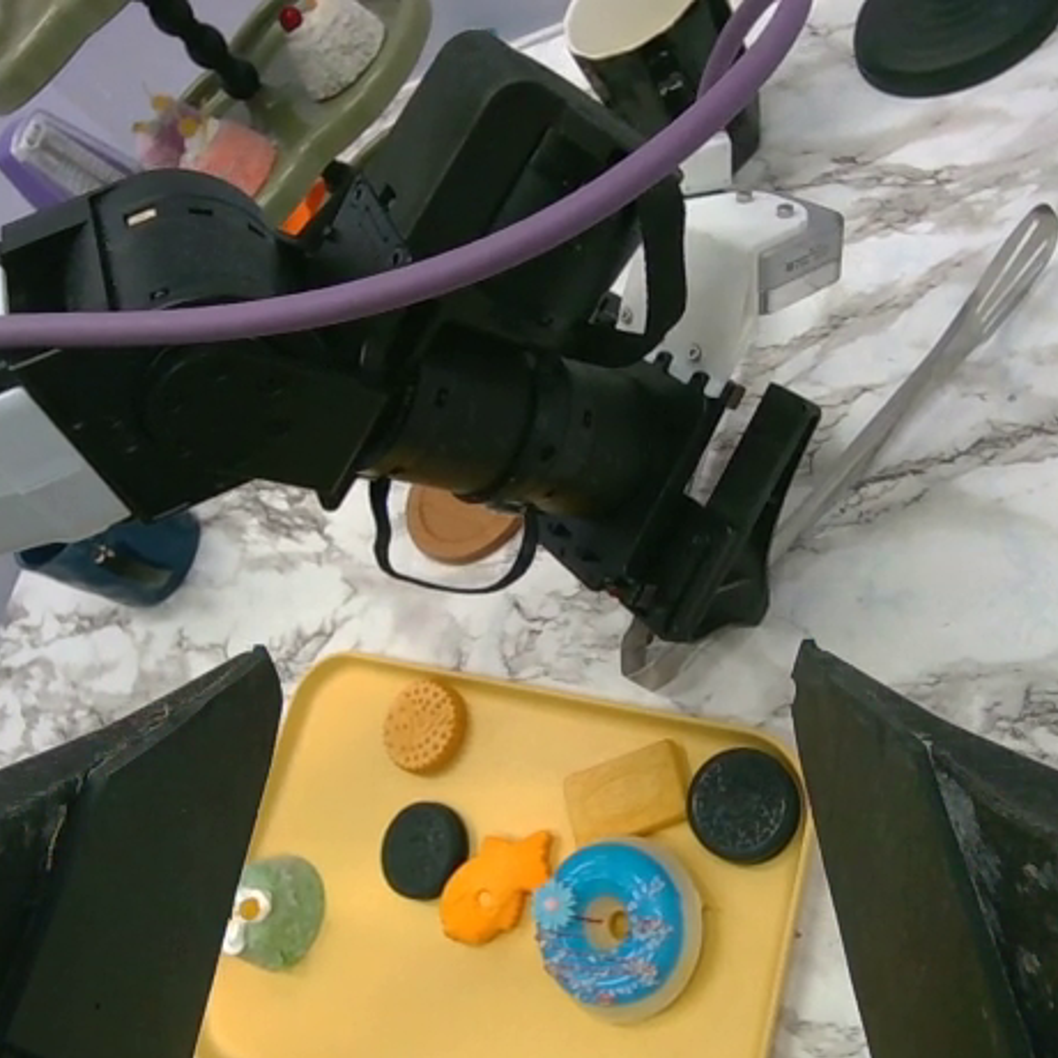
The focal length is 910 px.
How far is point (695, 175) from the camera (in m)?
0.32
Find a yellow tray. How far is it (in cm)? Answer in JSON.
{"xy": [396, 1013], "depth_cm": 41.8}
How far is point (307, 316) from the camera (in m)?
0.20
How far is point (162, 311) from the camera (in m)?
0.20
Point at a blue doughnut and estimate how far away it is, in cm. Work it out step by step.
Pixel: (647, 964)
Opposite edges: (617, 842), (617, 1008)
Size in pixels = 1008 - 842 = 166 px
Physical size ~ 6.1 cm
Depth = focal length * physical size / size in pixels = 910 * 6.1 / 166 = 33.4 cm
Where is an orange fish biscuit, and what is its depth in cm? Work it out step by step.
Pixel: (488, 886)
Opposite edges: (457, 939), (526, 839)
Size in pixels = sqrt((526 - 457)**2 + (939 - 839)**2) = 121 px
Physical size ~ 5.3 cm
Depth = focal length * physical size / size in pixels = 910 * 5.3 / 121 = 39.9 cm
